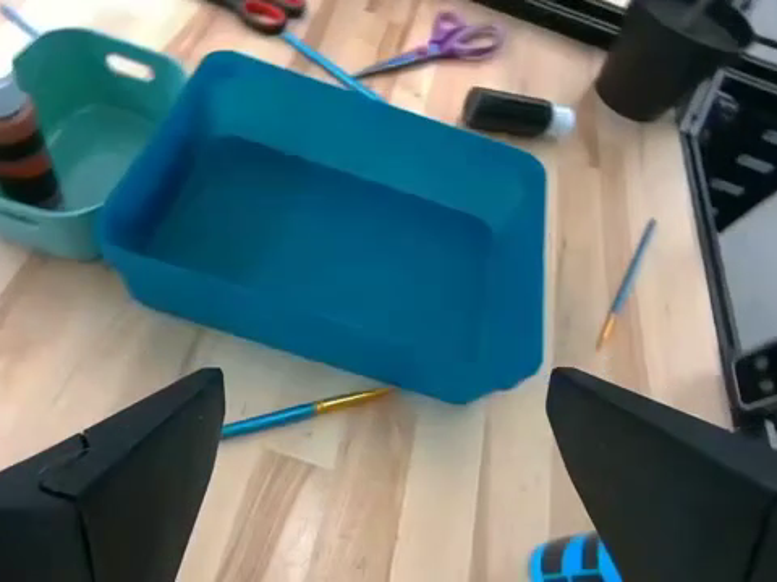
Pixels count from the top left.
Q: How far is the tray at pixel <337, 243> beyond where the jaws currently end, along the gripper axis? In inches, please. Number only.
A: 10.9
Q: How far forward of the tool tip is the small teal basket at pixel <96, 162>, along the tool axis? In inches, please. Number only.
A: 11.2
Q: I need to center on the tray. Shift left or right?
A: left
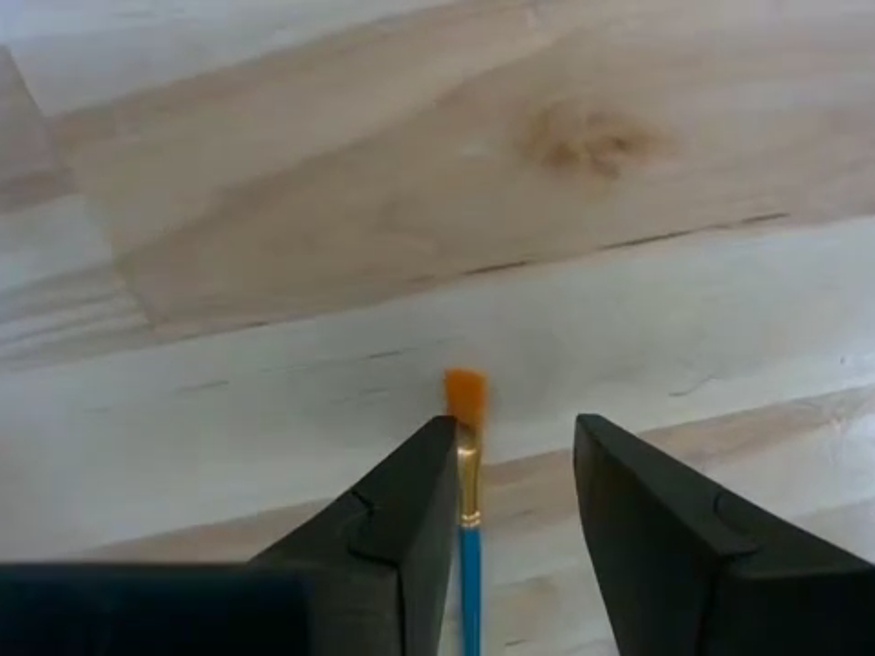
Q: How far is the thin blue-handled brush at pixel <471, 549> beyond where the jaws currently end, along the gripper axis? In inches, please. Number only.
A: 0.7
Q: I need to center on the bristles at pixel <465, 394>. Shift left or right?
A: left
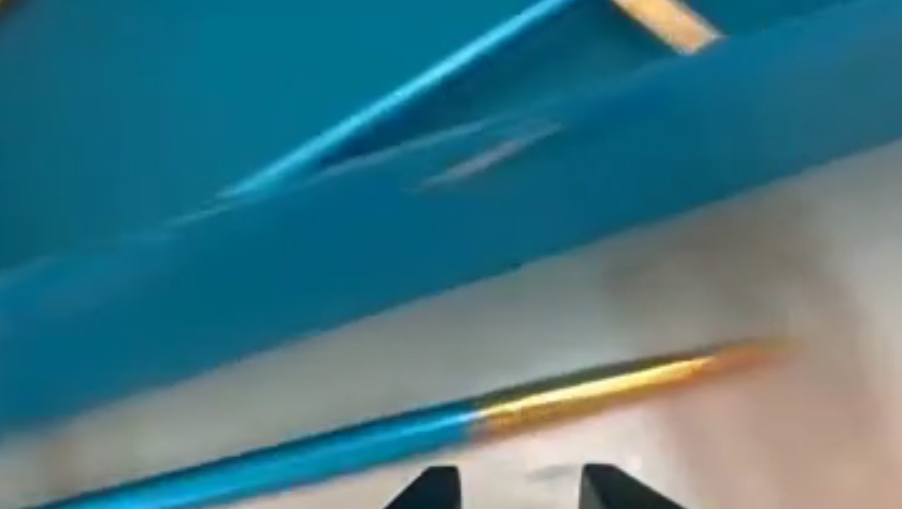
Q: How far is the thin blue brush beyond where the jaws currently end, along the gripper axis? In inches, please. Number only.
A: 1.2
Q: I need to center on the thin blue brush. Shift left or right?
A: left
